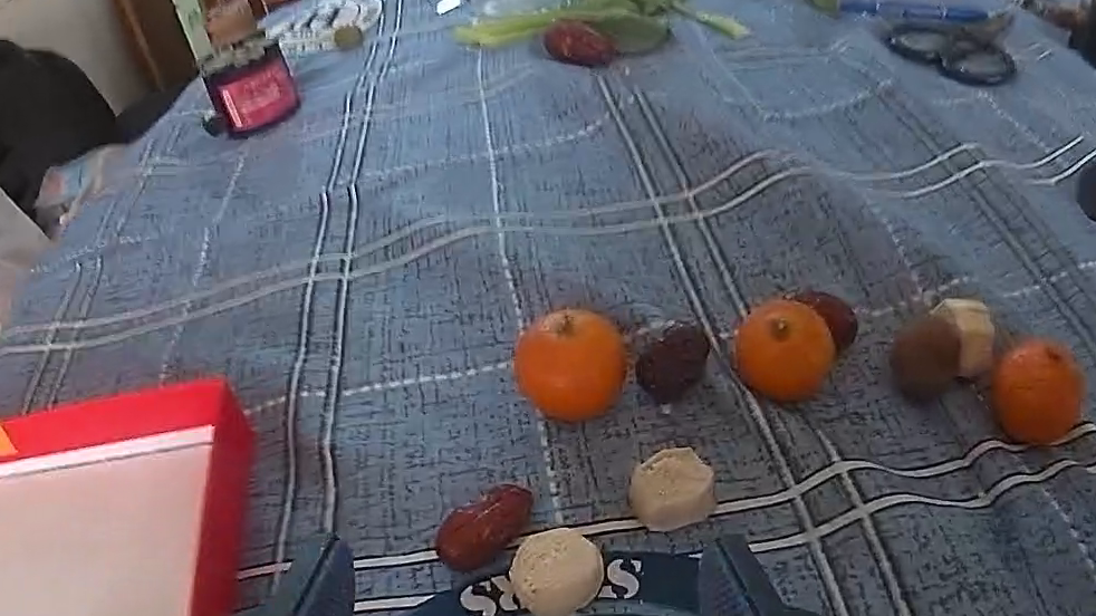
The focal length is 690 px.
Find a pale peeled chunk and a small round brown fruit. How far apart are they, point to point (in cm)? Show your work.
Pale peeled chunk: pixel (555, 576), depth ≈ 17.0 cm
Small round brown fruit: pixel (673, 354), depth ≈ 21.0 cm
Offset in the image plane ≈ 6.9 cm
Depth offset = 21.0 - 17.0 = 4.0 cm
Total distance = √(offset in the image plane² + depth offset²) = √(6.9² + 4.0²) = 8.0 cm
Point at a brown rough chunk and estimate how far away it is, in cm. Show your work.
Pixel: (492, 520)
Opposite edges: (440, 556), (532, 495)
Span in the image = √((532 - 440)² + (556 - 495)²) = 110 px
Real span ≈ 3.1 cm
Depth = focal length × real span / span in the image = 690 × 3.1 / 110 = 19.4 cm
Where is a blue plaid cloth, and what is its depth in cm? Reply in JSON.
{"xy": [356, 263], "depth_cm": 29.8}
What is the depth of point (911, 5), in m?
0.425
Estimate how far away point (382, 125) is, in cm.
39.2
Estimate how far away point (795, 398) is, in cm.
20.4
